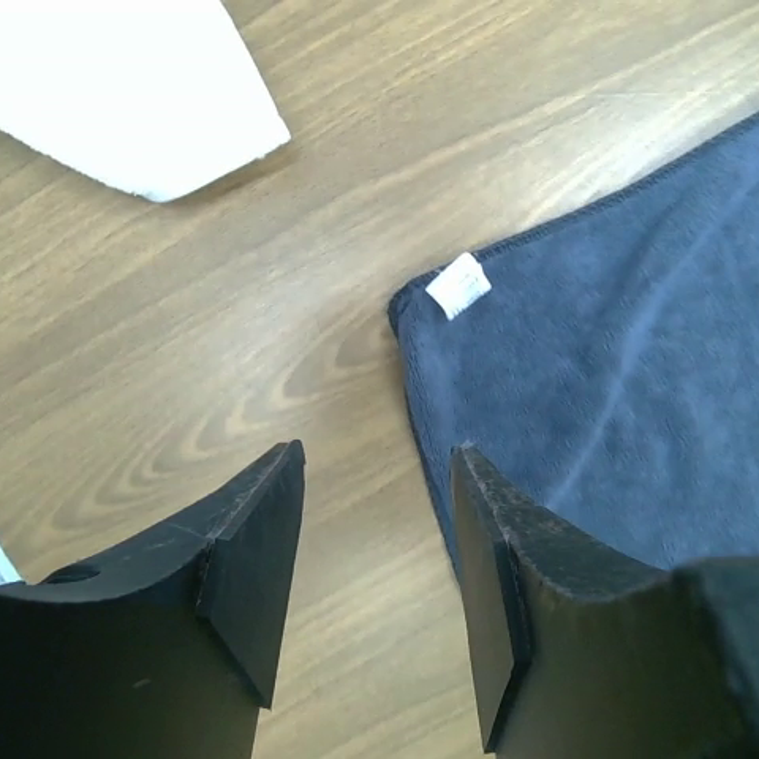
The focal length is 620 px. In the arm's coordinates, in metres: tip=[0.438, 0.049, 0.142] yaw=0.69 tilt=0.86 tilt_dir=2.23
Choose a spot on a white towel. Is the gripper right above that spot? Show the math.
White towel: at (144, 94)
Going straight down, the gripper lands at: (378, 417)
Offset right in the image: about -0.084 m
Offset up in the image: about 0.123 m
Image right, in the arm's axes = (cos(yaw), sin(yaw)) = (cos(0.69), sin(0.69)) = (0.771, 0.637)
Image up, in the arm's axes = (-sin(yaw), cos(yaw)) = (-0.637, 0.771)
Move = offset right * image right + offset up * image up = -0.084 * (0.771, 0.637) + 0.123 * (-0.637, 0.771) = (-0.143, 0.041) m
New position = tip + move = (0.438, 0.049) + (-0.143, 0.041) = (0.295, 0.090) m
Distance to move = sqrt((-0.143)^2 + 0.041^2) = 0.149 m
Lined up (within 0.02 m)? 0.149 >= 0.02, so no
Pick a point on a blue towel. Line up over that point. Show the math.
Blue towel: at (674, 364)
Going straight down, the gripper lands at: (378, 417)
Offset right in the image: about 0.133 m
Offset up in the image: about 0.023 m
Image right, in the arm's axes = (cos(yaw), sin(yaw)) = (cos(0.69), sin(0.69)) = (0.771, 0.637)
Image up, in the arm's axes = (-sin(yaw), cos(yaw)) = (-0.637, 0.771)
Move = offset right * image right + offset up * image up = 0.133 * (0.771, 0.637) + 0.023 * (-0.637, 0.771) = (0.088, 0.102) m
New position = tip + move = (0.438, 0.049) + (0.088, 0.102) = (0.526, 0.151) m
Distance to move = sqrt(0.088^2 + 0.102^2) = 0.135 m
Lined up to begin with (within 0.02 m)? 0.135 >= 0.02, so no
